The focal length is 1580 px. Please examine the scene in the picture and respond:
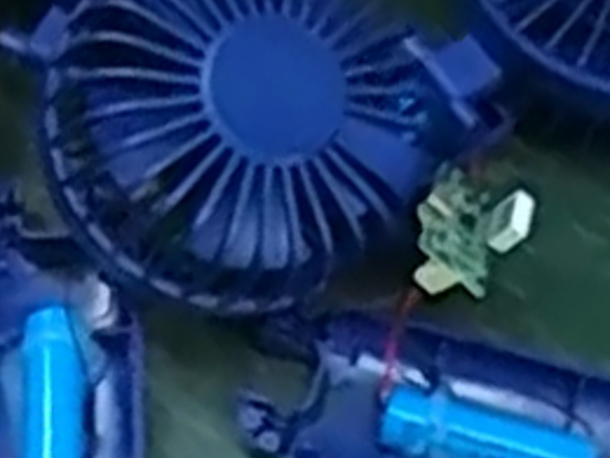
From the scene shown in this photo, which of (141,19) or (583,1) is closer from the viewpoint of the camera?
(141,19)

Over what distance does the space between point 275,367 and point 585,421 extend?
0.076 metres

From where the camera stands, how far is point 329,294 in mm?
384

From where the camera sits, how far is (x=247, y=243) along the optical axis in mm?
350

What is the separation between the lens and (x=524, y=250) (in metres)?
0.416

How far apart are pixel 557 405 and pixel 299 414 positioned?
0.063 meters

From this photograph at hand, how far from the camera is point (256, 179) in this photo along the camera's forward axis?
34.7cm

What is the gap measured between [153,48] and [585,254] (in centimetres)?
13.8

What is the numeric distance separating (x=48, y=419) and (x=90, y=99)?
80mm

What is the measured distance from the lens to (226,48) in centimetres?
35.1

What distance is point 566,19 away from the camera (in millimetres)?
398

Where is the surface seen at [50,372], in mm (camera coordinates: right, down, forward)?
(-62, 35, 380)

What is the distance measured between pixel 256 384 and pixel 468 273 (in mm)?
61

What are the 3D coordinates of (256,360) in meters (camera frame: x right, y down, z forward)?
(-0.012, 0.033, 0.394)

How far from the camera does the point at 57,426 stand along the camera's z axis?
0.375 m

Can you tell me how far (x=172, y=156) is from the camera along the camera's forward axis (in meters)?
0.345

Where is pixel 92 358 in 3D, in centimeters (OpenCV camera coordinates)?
(-5.3, 3.2, 38.7)

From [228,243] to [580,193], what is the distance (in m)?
0.122

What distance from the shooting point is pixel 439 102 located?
1.313ft

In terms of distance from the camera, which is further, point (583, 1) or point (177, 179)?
point (583, 1)
